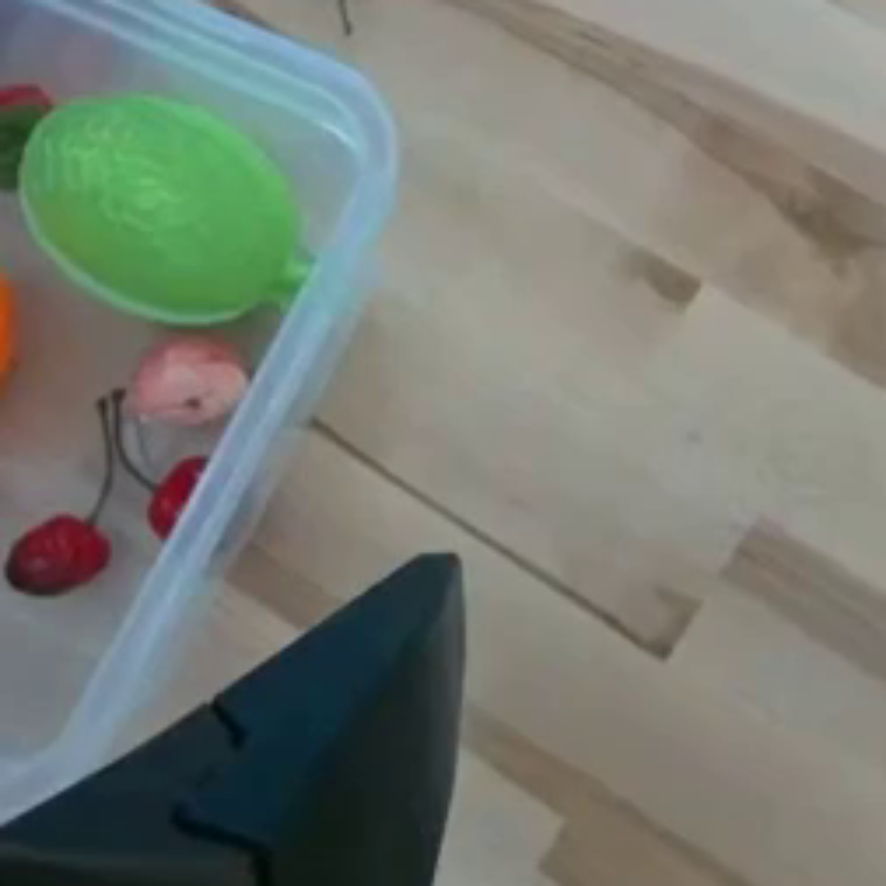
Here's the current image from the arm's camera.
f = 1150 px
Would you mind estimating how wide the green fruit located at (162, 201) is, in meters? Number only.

0.066

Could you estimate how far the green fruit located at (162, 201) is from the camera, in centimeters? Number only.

25.8

